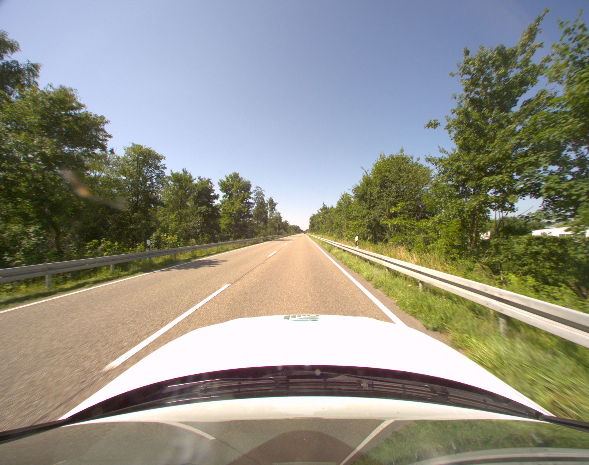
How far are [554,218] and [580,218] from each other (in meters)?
1.97

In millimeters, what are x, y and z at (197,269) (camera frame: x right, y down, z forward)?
(-4271, 1602, 9284)

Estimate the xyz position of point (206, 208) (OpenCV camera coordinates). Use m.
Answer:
(-12.02, -2.99, 28.83)

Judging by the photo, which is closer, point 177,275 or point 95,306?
point 95,306

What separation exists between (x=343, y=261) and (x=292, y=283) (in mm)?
4970

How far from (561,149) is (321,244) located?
18.6 m

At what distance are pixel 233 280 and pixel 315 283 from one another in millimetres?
2732

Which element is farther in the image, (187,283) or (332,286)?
(187,283)

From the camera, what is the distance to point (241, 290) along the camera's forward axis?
19.2 ft

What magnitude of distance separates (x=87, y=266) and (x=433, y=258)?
12673 millimetres

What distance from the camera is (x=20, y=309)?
15.2 ft

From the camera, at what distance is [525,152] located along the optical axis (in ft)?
23.1

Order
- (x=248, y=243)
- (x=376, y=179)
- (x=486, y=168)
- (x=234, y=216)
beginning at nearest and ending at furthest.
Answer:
(x=486, y=168) → (x=376, y=179) → (x=248, y=243) → (x=234, y=216)

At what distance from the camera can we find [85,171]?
10.6 m

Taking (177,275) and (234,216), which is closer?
(177,275)

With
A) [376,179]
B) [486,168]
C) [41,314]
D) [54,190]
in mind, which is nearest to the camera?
[41,314]

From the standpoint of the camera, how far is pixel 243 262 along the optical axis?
11.3 meters

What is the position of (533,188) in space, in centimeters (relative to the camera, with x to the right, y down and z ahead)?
(730, -131, 685)

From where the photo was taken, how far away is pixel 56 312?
436cm

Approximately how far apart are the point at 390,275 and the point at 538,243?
15.8 ft

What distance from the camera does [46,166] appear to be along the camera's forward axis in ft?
33.5

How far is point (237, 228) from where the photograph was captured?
40535mm

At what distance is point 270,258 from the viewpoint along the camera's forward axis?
12864 millimetres
